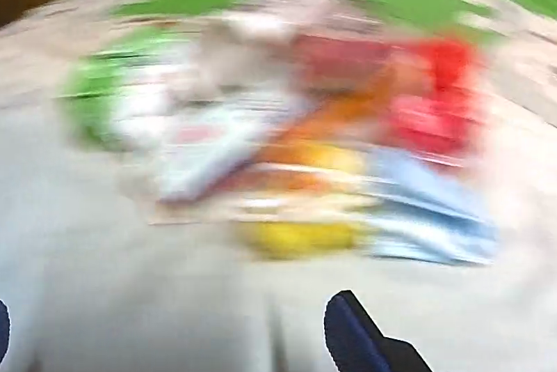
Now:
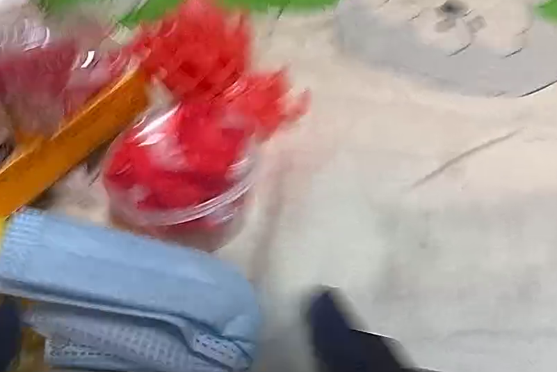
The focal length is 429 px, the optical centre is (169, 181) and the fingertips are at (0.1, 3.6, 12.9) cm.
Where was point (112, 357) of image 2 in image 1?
[421, 249]
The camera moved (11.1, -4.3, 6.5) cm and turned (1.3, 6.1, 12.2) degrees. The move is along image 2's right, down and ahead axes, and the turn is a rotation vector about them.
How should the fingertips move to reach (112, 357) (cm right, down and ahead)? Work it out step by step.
Match in image 1: (421, 249)
Lens distortion: too large to triangulate
Estimated depth ≈ 11.4 cm
Right of the camera ≈ -1.6 cm
Down from the camera ≈ 5.0 cm
From the fingertips = (right, down, depth) - fingertips = (-1.6, 5.0, 11.4) - (0.1, 3.6, 12.9) = (-1.7, 1.4, -1.5) cm
Between the fingers? yes
